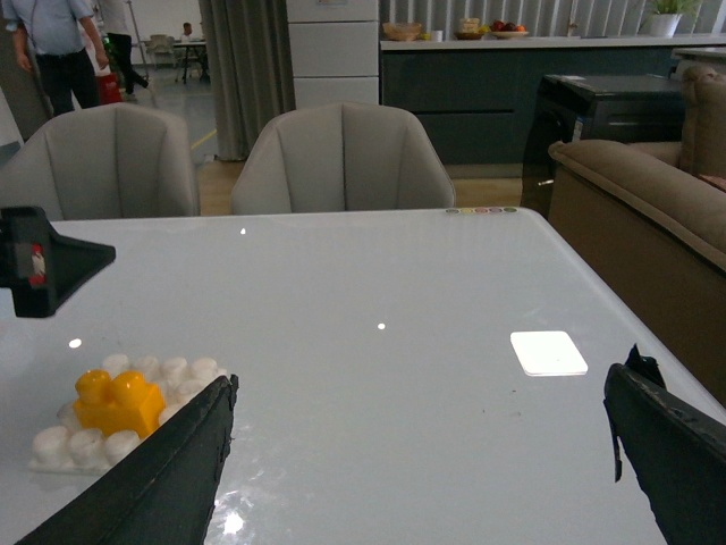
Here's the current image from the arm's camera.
[request] Report the distance the yellow block at x=115, y=399 lies ahead of the fingertips along the gripper's heading. Answer in centimeters.
[reply] 20.3
[request] Aligning with the yellow block at x=115, y=399. Lateral correction? Vertical correction, in centimeters? Positive means right and down.
[reply] [-22.1, 21.1]
